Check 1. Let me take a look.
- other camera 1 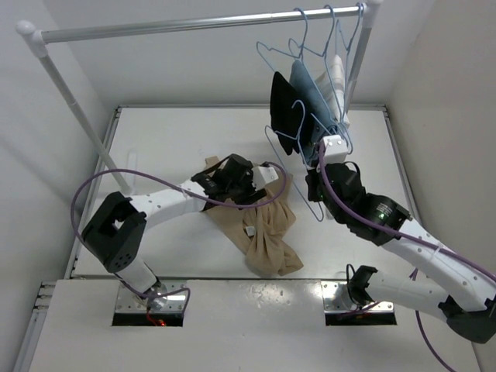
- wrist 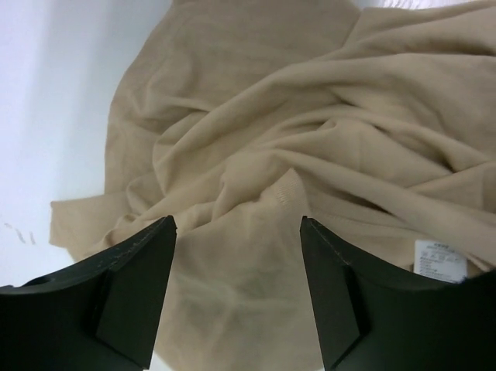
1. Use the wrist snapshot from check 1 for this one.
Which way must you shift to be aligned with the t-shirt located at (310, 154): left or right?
right
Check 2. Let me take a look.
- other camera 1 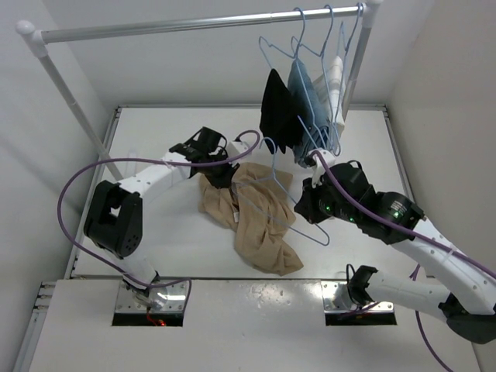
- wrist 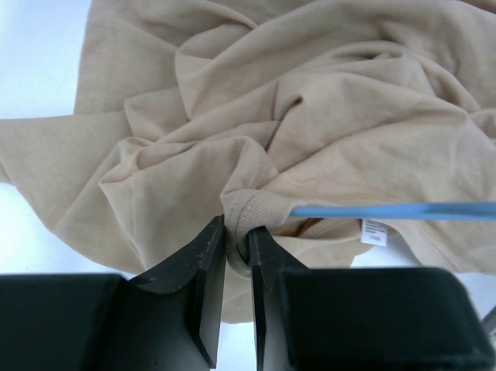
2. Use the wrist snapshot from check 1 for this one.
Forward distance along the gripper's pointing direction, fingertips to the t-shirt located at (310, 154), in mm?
about 43 mm
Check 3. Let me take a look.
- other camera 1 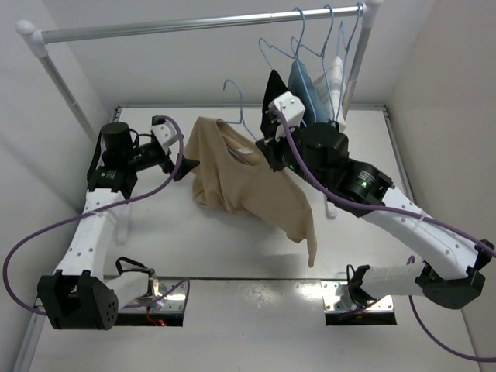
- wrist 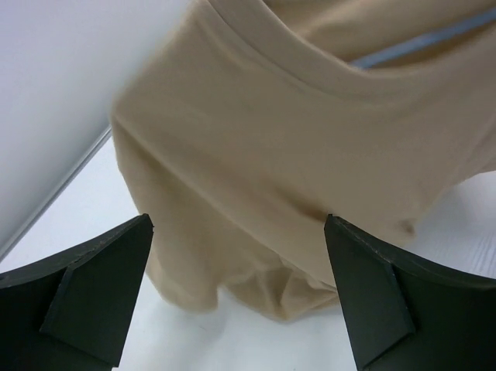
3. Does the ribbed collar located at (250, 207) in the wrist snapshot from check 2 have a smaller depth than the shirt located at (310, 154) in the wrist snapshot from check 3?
yes
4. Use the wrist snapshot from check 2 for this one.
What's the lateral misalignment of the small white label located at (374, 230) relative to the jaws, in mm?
right: 88 mm
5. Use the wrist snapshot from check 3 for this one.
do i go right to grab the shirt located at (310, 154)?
yes
